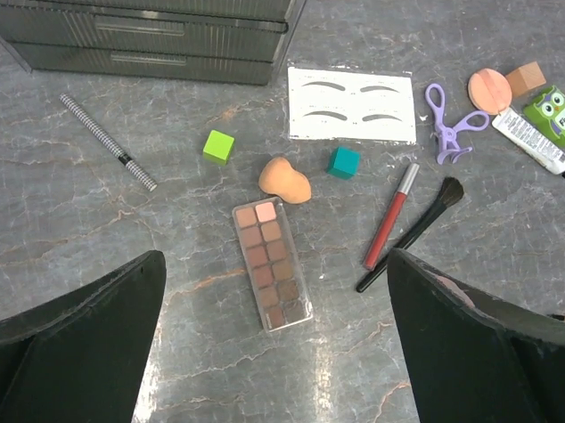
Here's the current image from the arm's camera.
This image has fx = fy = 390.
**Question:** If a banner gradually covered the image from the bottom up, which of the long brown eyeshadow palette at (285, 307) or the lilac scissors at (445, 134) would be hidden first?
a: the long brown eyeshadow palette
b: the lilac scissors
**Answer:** a

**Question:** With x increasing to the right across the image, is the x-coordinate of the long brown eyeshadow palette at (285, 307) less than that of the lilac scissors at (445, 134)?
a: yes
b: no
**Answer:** a

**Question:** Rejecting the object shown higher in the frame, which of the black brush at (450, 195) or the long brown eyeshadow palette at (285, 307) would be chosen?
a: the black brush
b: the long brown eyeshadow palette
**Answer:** b

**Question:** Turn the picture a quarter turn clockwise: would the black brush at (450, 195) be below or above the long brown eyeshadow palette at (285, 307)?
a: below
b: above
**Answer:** a

